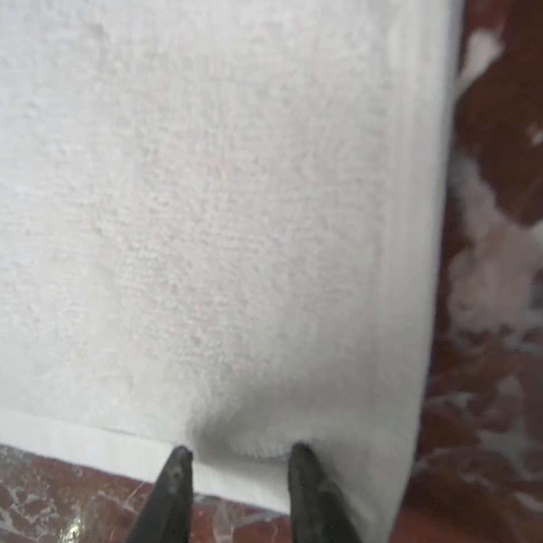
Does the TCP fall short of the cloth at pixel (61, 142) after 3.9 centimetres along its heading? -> no
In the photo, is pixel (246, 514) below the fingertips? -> Yes.
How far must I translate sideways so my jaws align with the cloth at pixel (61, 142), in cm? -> With respect to the gripper tips, the lateral displacement of the cloth at pixel (61, 142) is 3.6 centimetres to the left.
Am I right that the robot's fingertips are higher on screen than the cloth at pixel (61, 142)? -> No.
